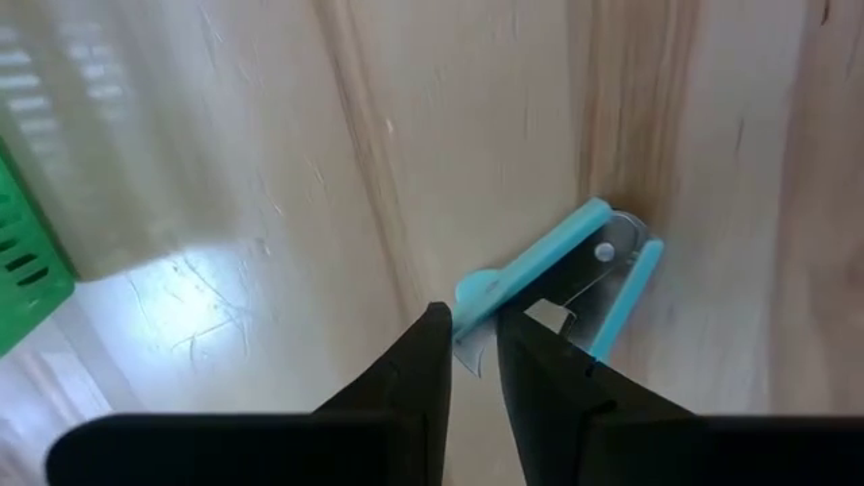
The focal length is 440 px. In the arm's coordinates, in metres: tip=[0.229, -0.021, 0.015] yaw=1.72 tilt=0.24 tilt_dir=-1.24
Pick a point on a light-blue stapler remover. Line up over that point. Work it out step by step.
Light-blue stapler remover: at (583, 265)
Where the gripper would land: (493, 266)
Error right in the picture ≈ 0.027 m
Error up in the picture ≈ 0.007 m
Picture right, in the arm's axes = (cos(yaw), sin(yaw)) = (cos(1.72), sin(1.72)) = (-0.149, 0.989)
Picture up, in the arm's axes = (-sin(yaw), cos(yaw)) = (-0.989, -0.149)
Move = error right × picture right + error up × picture up = 0.027 × (-0.149, 0.989) + 0.007 × (-0.989, -0.149) = (-0.011, 0.026) m
Target = tip + move = (0.229, -0.021) + (-0.011, 0.026) = (0.218, 0.005) m
Length of the move = √((-0.011)² + 0.026²) = 0.028 m
Lined up to begin with (within 0.02 m)? 0.028 ≥ 0.02, so no
